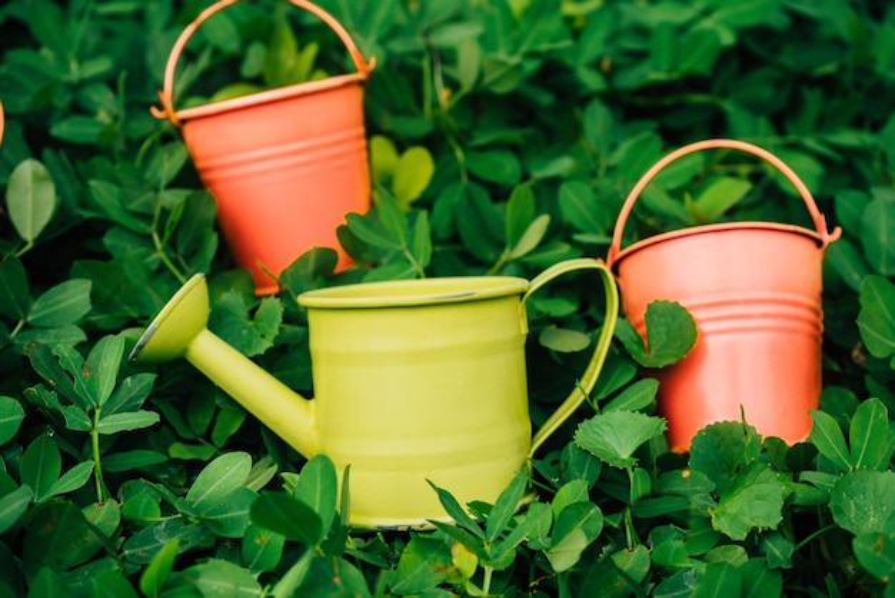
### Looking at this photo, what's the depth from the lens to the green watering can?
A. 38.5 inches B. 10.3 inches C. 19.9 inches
C.

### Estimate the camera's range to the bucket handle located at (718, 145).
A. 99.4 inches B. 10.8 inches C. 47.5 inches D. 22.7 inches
D.

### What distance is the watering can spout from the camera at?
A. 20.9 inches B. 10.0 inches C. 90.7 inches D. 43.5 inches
A.

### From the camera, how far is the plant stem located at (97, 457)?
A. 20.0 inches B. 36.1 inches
A.

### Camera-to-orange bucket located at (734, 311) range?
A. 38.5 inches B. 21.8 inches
B.

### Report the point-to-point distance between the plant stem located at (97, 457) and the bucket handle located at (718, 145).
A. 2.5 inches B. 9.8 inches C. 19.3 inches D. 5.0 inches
B.

